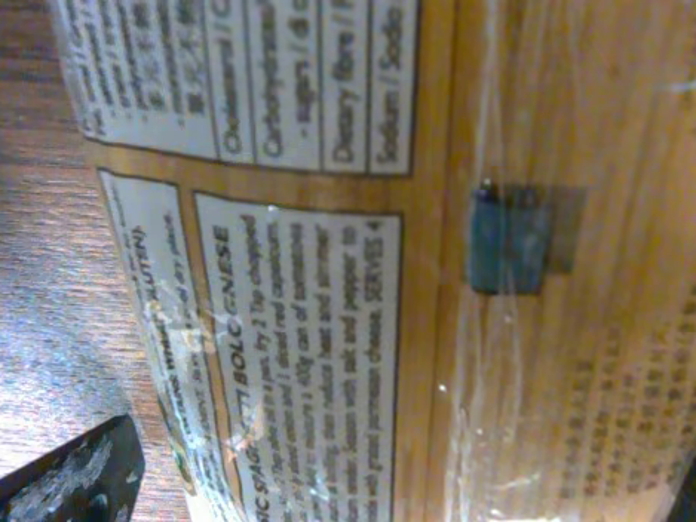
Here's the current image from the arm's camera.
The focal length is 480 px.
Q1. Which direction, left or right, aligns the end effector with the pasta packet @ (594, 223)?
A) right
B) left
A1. A) right

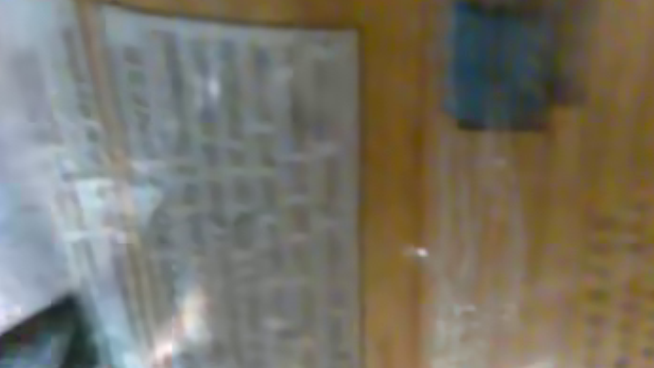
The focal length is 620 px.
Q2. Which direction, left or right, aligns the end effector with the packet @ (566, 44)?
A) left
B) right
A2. B) right

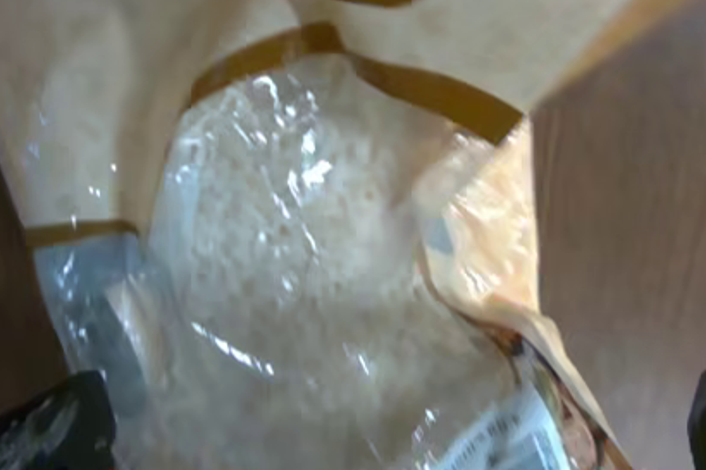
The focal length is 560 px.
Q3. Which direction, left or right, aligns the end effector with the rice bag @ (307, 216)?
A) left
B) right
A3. A) left

